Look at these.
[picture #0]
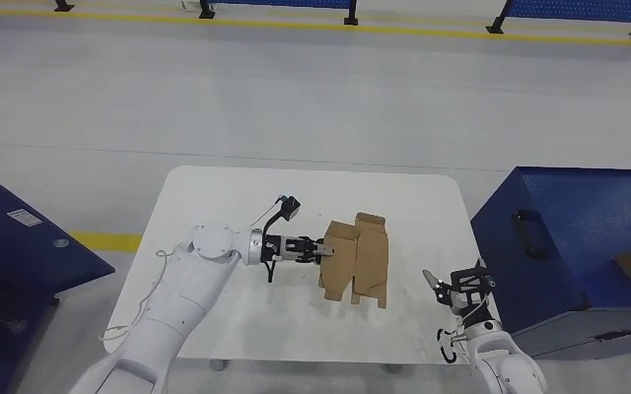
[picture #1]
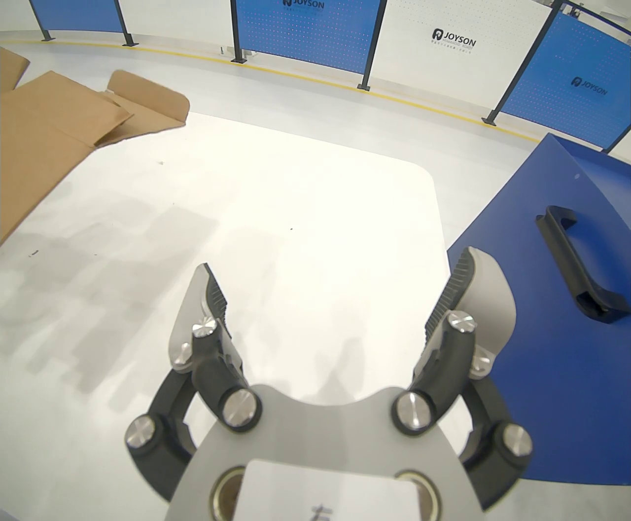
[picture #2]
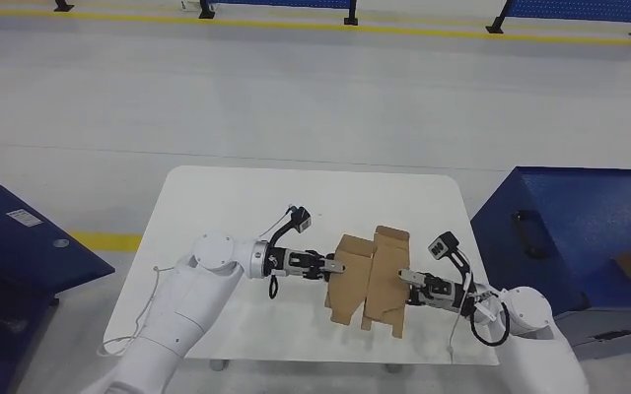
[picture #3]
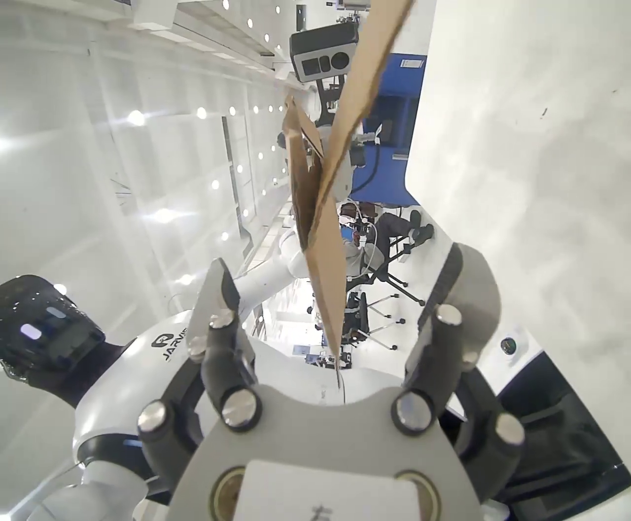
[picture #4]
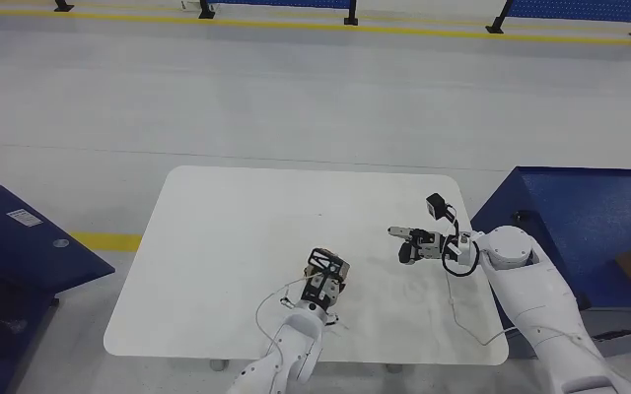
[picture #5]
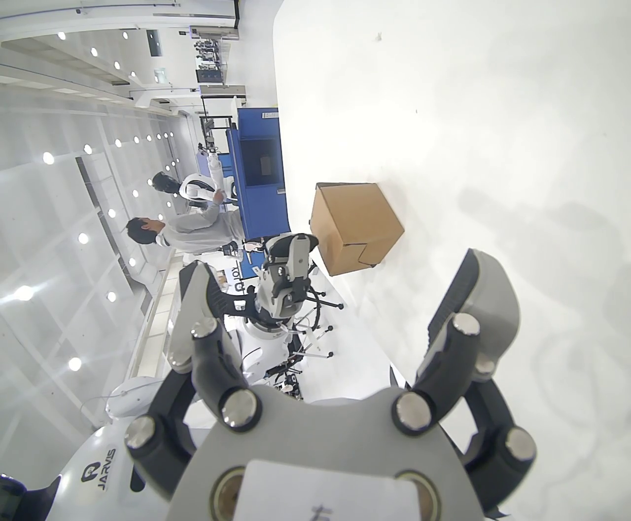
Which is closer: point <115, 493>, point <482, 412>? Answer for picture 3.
point <482, 412>
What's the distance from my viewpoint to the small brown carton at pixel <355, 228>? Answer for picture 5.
roughly 0.9 feet
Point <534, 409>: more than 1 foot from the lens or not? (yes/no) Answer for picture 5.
no
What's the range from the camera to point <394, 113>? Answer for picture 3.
roughly 4.1 feet
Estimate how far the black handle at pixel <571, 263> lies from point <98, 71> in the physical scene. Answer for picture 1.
roughly 12.6 feet
